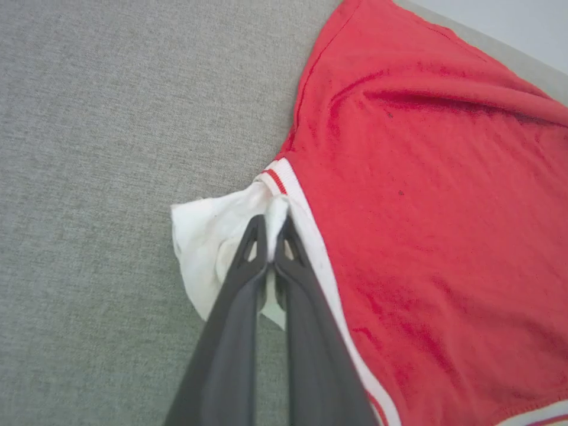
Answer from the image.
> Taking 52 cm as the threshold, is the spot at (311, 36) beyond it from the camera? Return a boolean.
False
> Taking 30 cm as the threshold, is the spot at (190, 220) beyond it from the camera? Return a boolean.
False
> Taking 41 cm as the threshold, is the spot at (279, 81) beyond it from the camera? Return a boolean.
False
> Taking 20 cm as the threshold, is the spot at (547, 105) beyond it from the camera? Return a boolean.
True
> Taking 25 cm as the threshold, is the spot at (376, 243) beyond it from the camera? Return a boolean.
False
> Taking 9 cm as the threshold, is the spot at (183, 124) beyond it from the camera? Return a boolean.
True
